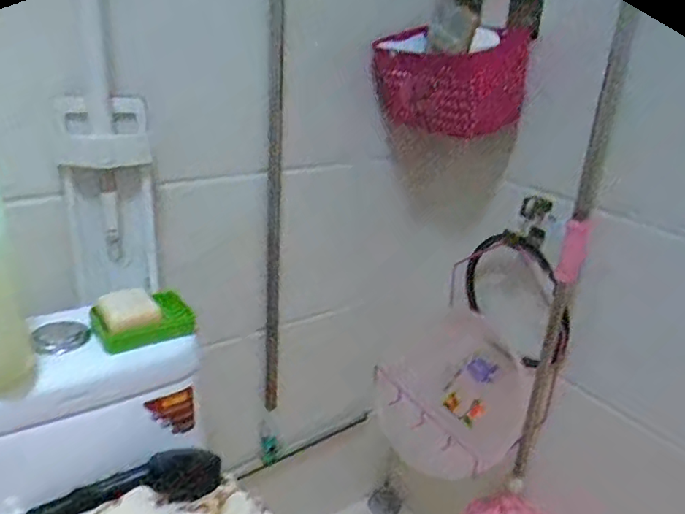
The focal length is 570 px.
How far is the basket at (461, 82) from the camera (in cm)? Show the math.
Opposite edges: (372, 75), (526, 75)
Real size ≈ 23.9 cm
Size in the image = 526 − 372 = 154 px
Depth = focal length × real size / size in the image = 570 × 23.9 / 154 = 88.5 cm
